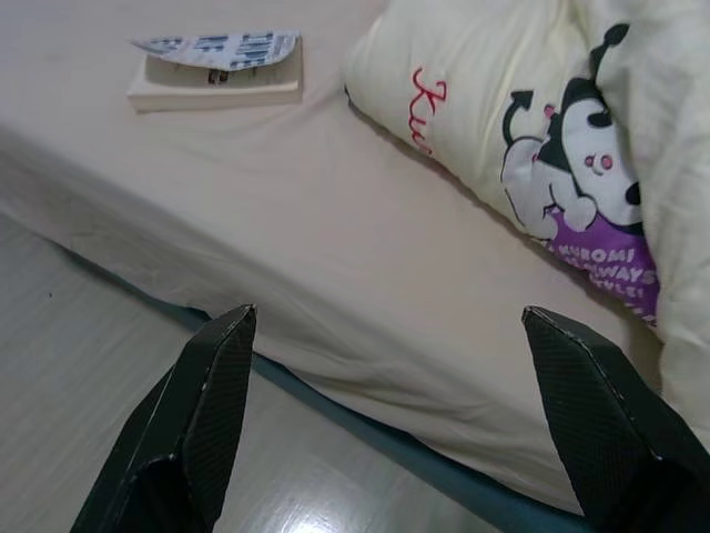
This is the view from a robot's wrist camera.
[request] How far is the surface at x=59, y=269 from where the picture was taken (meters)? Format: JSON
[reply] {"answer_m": 0.951}
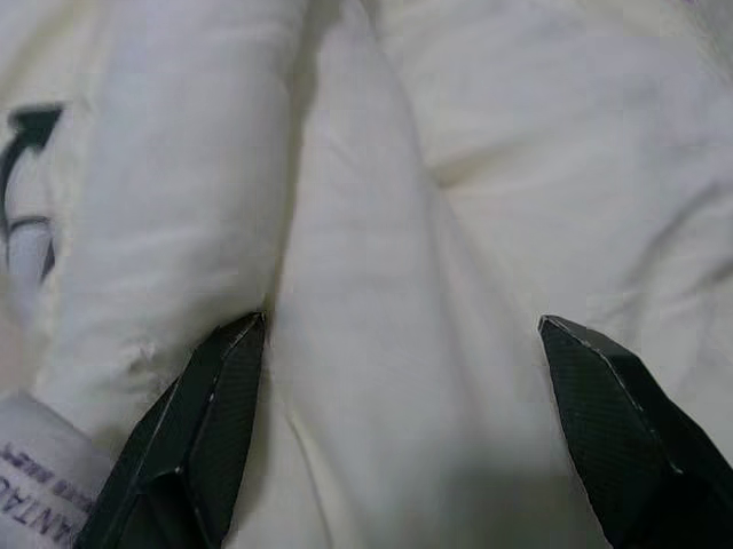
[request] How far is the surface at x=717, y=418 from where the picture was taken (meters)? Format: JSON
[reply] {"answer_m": 0.109}
